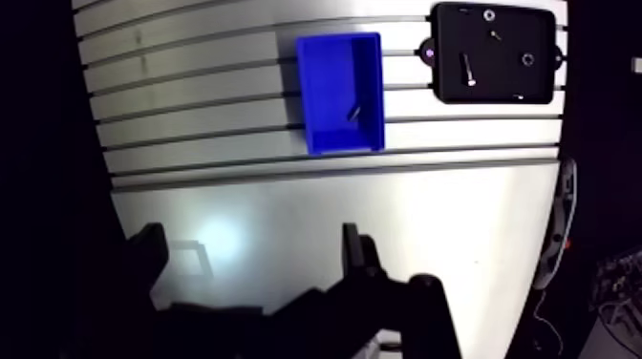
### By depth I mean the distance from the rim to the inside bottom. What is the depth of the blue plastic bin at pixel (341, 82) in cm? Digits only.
7

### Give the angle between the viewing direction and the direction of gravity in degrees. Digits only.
22

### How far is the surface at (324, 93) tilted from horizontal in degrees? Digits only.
2

